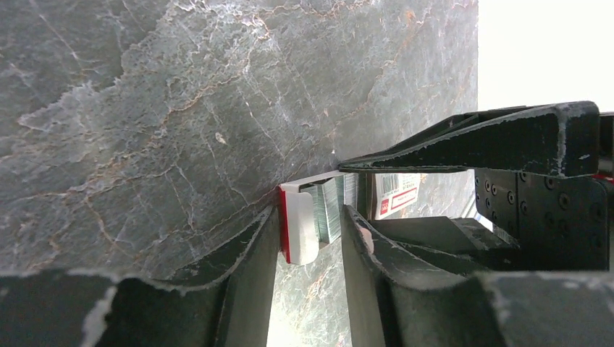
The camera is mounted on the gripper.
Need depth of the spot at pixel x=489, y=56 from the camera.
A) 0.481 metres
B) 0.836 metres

A

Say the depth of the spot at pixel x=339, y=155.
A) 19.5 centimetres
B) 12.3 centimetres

A

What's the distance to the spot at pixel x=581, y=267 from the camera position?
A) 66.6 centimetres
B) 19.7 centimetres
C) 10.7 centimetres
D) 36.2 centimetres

C

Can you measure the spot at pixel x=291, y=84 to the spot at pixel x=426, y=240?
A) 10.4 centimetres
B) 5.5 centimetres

A

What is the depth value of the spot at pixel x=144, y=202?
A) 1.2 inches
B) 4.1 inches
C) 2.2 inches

B

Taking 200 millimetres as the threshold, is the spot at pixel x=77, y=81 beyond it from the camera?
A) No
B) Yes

A

